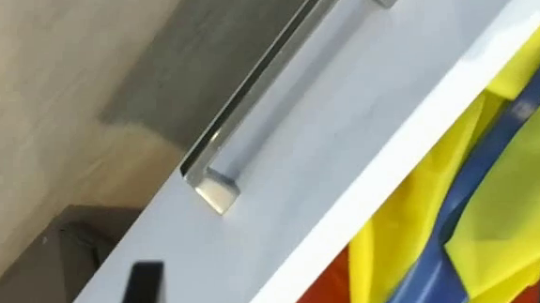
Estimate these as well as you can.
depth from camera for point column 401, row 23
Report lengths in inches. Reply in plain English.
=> Point column 401, row 23 has a depth from the camera of 13 in.
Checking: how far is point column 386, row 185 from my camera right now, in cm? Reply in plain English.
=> From where the picture was taken, point column 386, row 185 is about 29 cm away.
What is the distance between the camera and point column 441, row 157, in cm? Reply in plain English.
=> The camera is separated from point column 441, row 157 by 35 cm.
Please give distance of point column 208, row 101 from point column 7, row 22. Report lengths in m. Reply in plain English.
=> Point column 208, row 101 and point column 7, row 22 sit about 0.33 m from each other.
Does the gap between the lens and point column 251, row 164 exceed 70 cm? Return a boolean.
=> False
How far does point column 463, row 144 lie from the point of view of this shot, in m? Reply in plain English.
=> In camera coordinates, point column 463, row 144 has a depth of 0.35 m.
